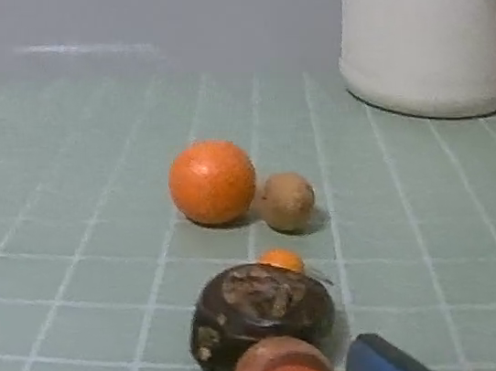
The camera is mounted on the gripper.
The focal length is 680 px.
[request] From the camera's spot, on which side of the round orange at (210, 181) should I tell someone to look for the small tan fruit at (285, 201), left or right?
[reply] right
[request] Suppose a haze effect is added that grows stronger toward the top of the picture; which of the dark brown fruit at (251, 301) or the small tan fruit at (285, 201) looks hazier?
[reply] the small tan fruit
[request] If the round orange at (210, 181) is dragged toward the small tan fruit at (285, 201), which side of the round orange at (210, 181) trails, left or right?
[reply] left
